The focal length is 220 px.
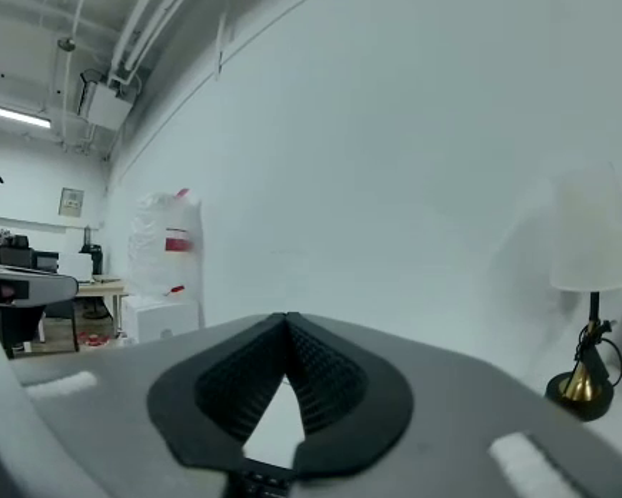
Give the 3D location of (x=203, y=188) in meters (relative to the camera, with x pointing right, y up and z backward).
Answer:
(-0.531, 0.288, -0.956)

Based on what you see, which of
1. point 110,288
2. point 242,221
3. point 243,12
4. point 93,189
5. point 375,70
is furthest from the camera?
point 93,189

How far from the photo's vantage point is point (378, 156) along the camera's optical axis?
0.509 meters

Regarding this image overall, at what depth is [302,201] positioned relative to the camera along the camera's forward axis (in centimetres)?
63.7

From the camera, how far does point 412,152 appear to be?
0.462 m

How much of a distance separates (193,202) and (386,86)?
994 mm

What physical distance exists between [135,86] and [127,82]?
1.914 feet

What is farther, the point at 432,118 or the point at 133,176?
the point at 133,176

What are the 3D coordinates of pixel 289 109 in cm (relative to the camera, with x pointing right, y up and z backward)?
(-6.8, 49.1, -65.8)

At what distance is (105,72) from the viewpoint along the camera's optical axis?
1.320m

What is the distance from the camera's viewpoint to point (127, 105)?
176.8 centimetres

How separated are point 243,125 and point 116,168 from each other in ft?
12.475

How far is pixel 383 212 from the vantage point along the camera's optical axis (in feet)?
1.675

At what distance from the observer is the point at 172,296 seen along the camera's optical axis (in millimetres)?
876

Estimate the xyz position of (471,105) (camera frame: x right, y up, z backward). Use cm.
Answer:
(38.6, 30.6, -37.5)

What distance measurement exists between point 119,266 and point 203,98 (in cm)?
238.7

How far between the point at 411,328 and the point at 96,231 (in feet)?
18.495

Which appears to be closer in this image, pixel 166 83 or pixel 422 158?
pixel 422 158

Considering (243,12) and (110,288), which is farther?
(110,288)

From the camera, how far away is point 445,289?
442 millimetres

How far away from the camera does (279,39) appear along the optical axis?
2.230 feet

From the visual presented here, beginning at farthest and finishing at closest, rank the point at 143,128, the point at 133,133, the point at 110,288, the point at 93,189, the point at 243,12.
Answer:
1. the point at 93,189
2. the point at 133,133
3. the point at 143,128
4. the point at 110,288
5. the point at 243,12

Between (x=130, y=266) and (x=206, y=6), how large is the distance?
8.039ft
